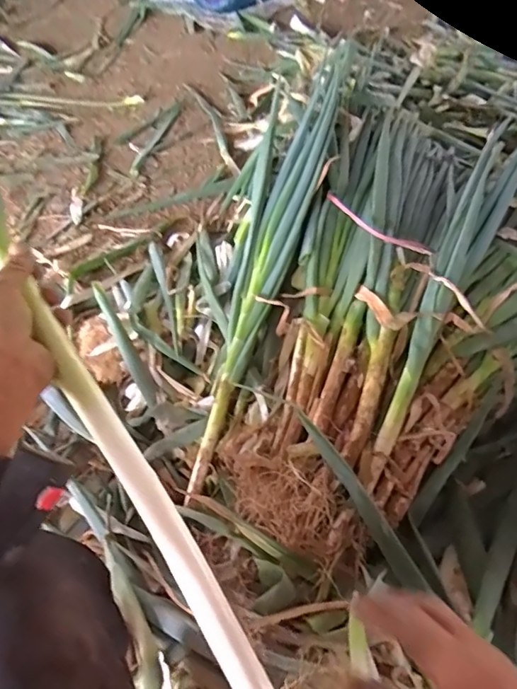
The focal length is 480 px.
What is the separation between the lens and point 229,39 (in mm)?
2156

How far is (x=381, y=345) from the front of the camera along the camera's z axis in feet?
2.64

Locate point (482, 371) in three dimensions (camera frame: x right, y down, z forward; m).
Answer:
(0.389, 0.046, 0.825)

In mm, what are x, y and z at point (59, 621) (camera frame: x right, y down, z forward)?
(-146, 204, 349)

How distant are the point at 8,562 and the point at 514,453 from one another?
90.0cm

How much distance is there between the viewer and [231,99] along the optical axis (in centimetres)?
178.8

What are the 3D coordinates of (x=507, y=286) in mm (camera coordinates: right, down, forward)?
(457, -107, 873)

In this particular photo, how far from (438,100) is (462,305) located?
1086mm

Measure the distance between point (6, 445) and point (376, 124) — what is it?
112.8 centimetres

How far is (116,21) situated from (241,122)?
1.27m

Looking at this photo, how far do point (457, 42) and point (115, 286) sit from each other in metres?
1.82

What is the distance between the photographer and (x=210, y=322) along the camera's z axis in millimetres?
972

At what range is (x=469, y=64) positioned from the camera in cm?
182.5

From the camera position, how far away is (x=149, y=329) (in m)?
0.98

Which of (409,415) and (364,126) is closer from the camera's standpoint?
(409,415)

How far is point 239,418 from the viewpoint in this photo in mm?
849

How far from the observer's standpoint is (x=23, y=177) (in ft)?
4.99

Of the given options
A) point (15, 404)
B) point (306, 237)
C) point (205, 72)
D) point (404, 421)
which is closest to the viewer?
point (15, 404)

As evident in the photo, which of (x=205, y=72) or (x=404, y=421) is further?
(x=205, y=72)

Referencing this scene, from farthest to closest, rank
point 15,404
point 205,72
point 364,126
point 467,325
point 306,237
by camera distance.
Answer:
point 205,72, point 364,126, point 306,237, point 467,325, point 15,404

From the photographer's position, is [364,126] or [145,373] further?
[364,126]

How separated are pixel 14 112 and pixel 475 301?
5.835 ft

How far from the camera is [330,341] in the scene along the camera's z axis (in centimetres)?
85.3
